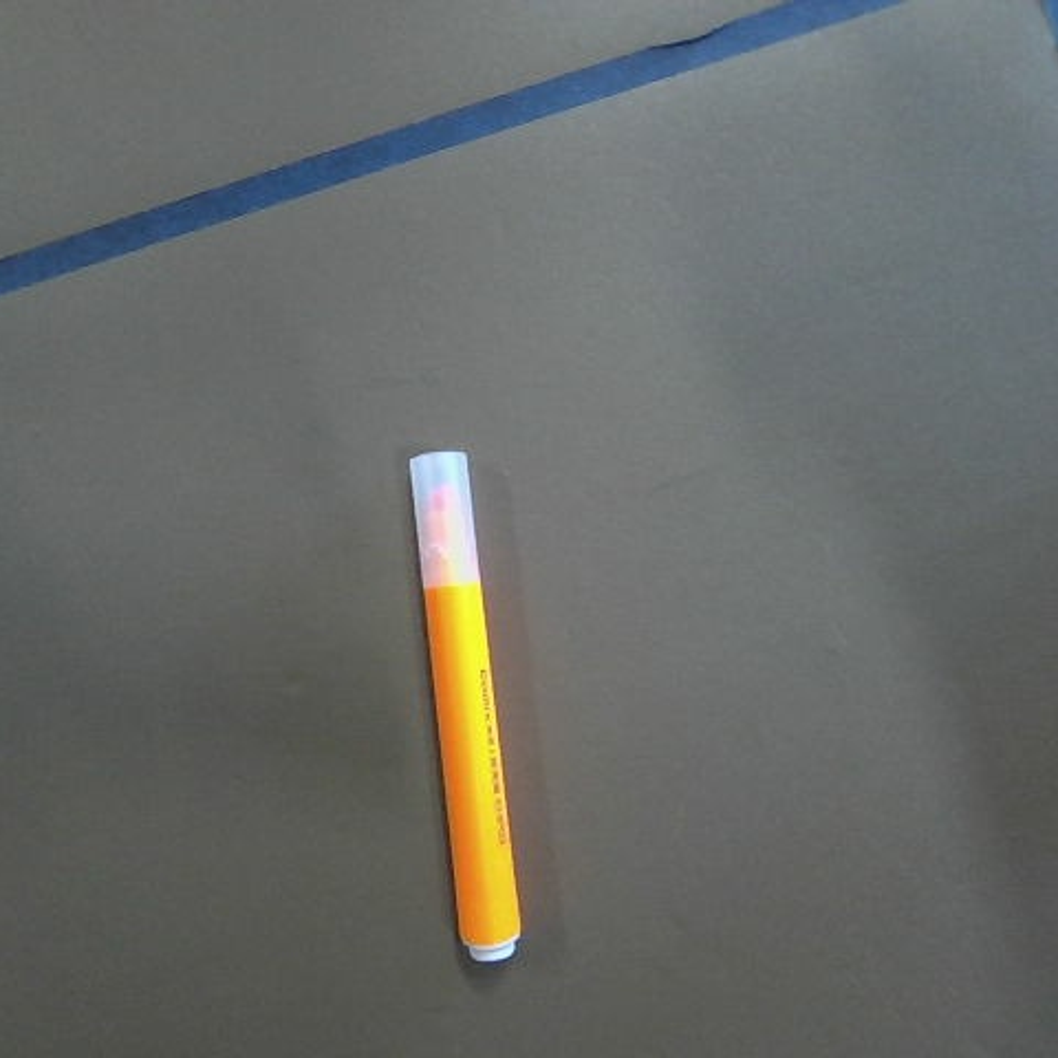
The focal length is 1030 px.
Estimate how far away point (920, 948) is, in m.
0.27
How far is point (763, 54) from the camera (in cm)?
28.8
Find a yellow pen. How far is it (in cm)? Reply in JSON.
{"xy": [468, 732], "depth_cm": 27.1}
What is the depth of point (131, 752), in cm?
28.3
